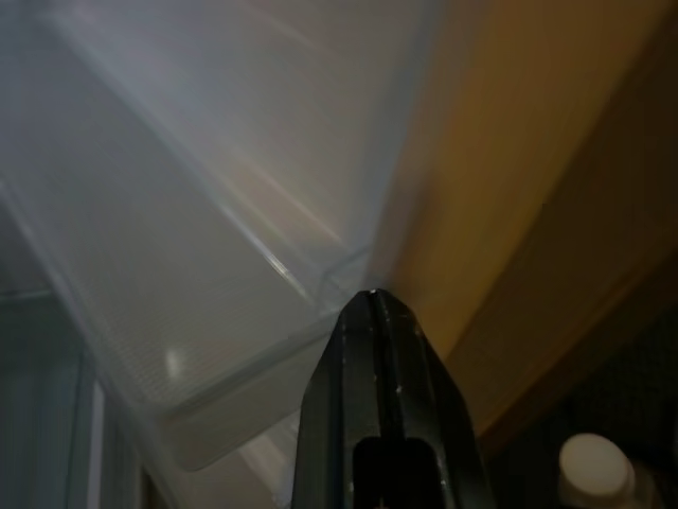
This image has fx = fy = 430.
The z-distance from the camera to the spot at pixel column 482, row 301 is 9.9 centimeters.
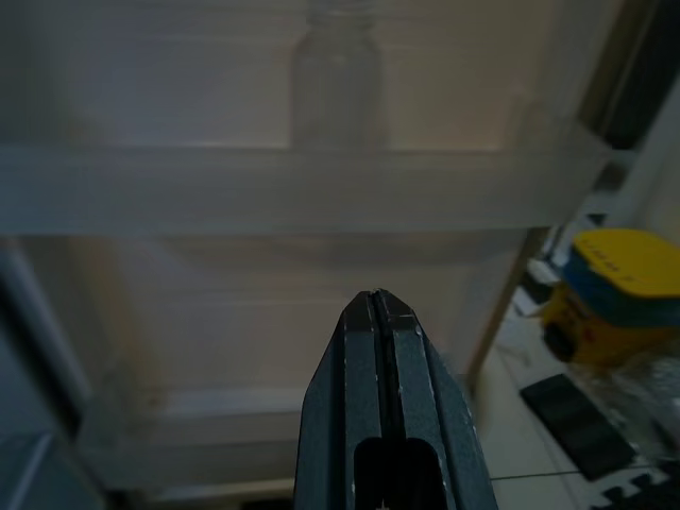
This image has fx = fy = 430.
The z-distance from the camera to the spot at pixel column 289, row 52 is 28.4 centimeters.
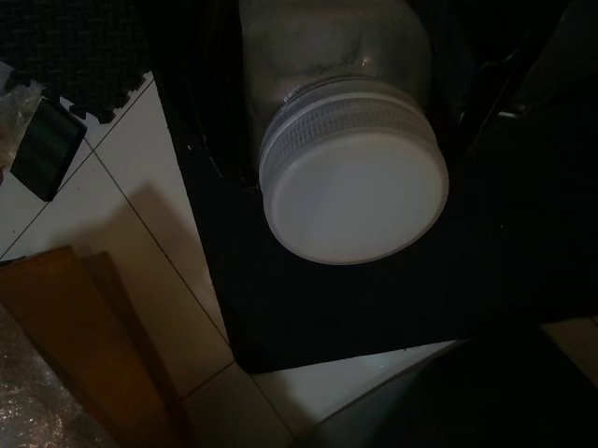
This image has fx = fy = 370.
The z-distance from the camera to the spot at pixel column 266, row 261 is 70.2 centimeters.
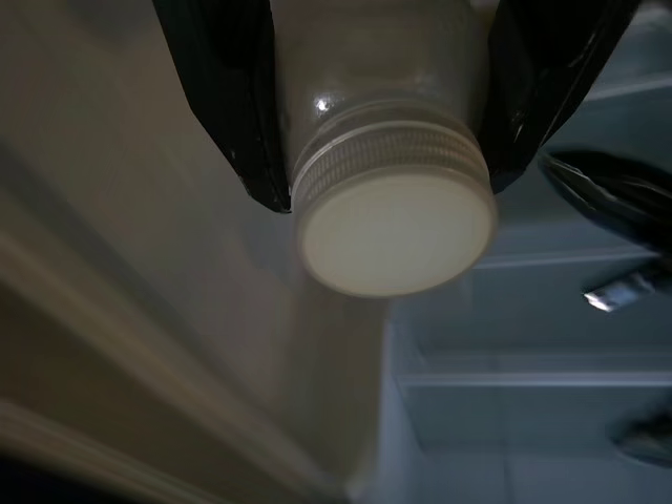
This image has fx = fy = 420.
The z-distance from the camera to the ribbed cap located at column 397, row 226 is 6.9 centimeters.
